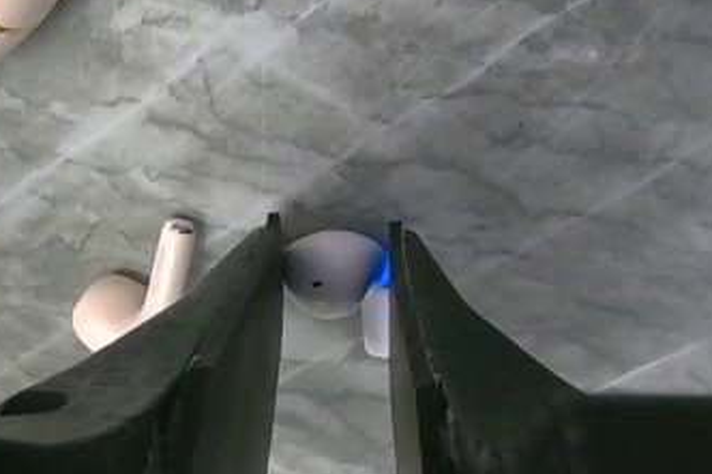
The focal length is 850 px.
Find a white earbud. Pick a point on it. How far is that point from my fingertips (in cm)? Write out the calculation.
Where the fingertips would meet: pixel (332, 248), depth ≈ 14.9 cm
White earbud: pixel (116, 303), depth ≈ 15.3 cm
Ahead = object depth - fingertip depth = 15.3 - 14.9 = 0.4 cm
Right of the fingertips ≈ -3.9 cm
Down from the fingertips ≈ 1.1 cm
Straight-line distance = √(ahead² + right² + down²) = √(0.4² + (-3.9)² + 1.1²) = 4.1 cm
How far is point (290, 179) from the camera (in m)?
0.148
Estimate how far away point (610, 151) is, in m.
0.141
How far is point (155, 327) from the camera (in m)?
0.097
